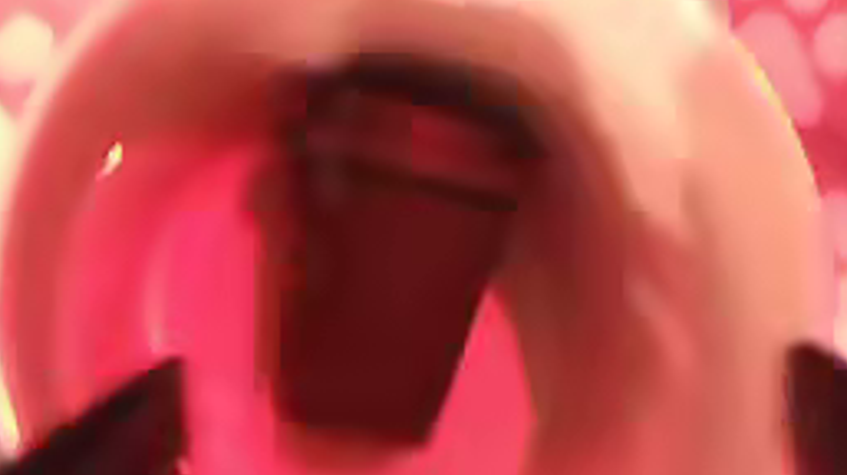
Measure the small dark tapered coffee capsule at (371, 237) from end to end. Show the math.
Physical size ≈ 5.2 cm
Endpoints: (296, 427), (441, 66)
Apparent size = sqrt((441 - 296)^2 + (427 - 66)^2) = 389 px
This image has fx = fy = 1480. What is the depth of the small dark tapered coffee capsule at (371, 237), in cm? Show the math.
Distance = focal length * physical size / apparent size = 1480 * 5.2 / 389 = 19.8 cm
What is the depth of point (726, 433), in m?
0.157
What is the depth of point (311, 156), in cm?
19.2
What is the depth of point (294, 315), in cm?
19.9
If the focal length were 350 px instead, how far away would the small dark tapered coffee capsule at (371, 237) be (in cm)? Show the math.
Distance = focal length * physical size / apparent size = 350 * 5.2 / 389 = 4.7 cm
